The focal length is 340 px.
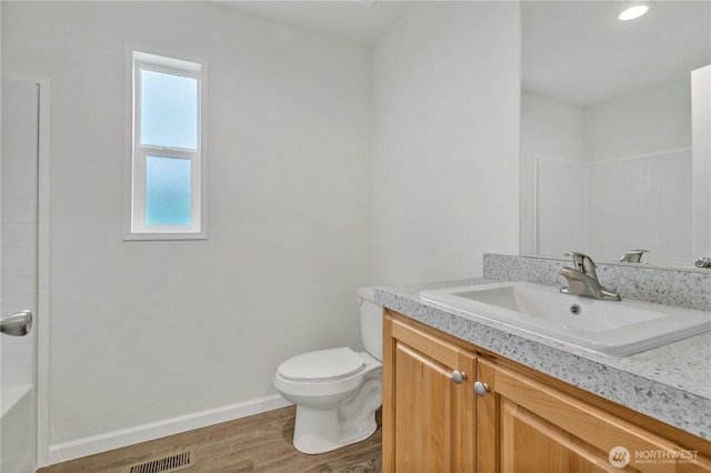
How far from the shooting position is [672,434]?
0.48 m

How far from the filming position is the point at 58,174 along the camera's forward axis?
1.66 metres

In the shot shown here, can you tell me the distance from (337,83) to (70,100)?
150cm

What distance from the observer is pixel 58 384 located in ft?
5.47

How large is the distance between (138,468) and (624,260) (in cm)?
222

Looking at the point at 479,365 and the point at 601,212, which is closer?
the point at 479,365

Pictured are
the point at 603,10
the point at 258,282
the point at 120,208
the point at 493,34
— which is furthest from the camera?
the point at 258,282

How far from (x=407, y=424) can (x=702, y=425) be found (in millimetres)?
750

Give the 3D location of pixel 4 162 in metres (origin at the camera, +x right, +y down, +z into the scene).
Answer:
(-1.62, -0.34, 1.55)

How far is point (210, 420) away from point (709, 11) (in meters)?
2.67

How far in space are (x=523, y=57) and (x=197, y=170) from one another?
1.79 m

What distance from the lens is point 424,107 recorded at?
6.29 ft

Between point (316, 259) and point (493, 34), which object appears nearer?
point (493, 34)

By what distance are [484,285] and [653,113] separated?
2.41 feet

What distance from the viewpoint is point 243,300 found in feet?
6.73

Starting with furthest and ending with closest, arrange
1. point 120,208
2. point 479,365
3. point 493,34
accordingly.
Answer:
1. point 120,208
2. point 493,34
3. point 479,365

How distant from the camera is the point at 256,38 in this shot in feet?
6.82

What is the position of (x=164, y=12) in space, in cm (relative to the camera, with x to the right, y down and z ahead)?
(-106, -125, 187)

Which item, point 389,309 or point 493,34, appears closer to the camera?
point 389,309

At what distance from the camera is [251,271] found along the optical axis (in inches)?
81.7

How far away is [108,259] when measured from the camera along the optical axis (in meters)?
1.76

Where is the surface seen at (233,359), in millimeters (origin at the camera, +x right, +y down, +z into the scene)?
(-736, 742, 2027)

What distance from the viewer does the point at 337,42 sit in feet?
7.59
